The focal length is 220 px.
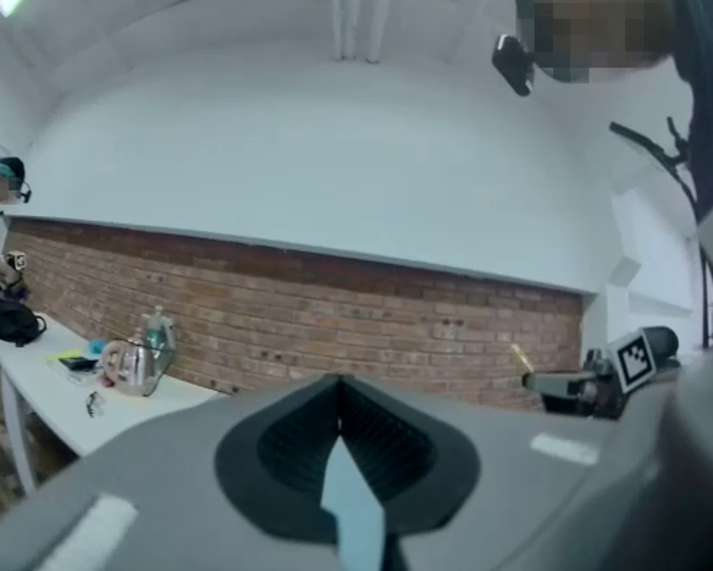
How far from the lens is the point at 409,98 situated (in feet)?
3.23

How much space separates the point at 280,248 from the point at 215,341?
0.49 m

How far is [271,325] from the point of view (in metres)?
0.85

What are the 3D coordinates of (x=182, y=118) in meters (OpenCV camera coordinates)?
(-0.944, -0.916, 0.788)

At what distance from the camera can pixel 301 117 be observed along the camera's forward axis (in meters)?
0.87

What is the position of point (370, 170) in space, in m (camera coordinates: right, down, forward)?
(0.068, -0.489, 0.866)

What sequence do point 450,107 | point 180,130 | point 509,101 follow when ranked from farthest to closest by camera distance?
point 509,101 > point 450,107 > point 180,130

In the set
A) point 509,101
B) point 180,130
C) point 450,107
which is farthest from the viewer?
point 509,101

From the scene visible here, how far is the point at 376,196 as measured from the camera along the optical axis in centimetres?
85.0

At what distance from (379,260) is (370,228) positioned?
13.0 centimetres

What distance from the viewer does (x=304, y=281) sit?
895mm

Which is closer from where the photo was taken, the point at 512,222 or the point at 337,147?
the point at 337,147

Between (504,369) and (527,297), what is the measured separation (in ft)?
1.33

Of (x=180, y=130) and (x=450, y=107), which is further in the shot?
(x=450, y=107)

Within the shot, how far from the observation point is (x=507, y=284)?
1038mm

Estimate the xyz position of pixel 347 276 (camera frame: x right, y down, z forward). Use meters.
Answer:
(-0.036, -0.040, 0.924)

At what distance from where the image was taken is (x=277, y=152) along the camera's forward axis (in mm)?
823

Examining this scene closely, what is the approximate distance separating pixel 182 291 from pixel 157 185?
0.53 meters

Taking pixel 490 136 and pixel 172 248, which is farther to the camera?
pixel 490 136

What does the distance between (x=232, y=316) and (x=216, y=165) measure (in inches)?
26.85

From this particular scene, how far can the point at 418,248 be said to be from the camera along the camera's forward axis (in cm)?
84.0

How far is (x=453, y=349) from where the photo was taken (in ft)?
3.10

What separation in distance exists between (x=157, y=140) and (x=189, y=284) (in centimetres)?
84.5
